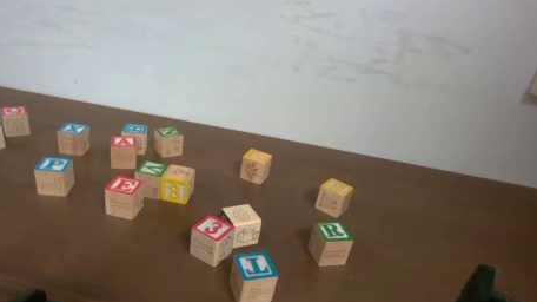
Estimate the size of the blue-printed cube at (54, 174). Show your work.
Actual span ≈ 4.0 cm
Edge pixels: (54, 157), (54, 195)
Apparent span = 195 - 157 = 38 px
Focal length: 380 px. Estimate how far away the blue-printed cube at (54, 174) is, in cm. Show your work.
Depth = focal length × actual span / apparent span = 380 × 4.0 / 38 = 40.0 cm
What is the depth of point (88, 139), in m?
0.498
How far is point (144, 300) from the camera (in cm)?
30.7
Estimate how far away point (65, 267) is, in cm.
32.5
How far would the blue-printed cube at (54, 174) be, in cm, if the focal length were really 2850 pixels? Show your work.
Depth = focal length × actual span / apparent span = 2850 × 4.0 / 38 = 300.0 cm
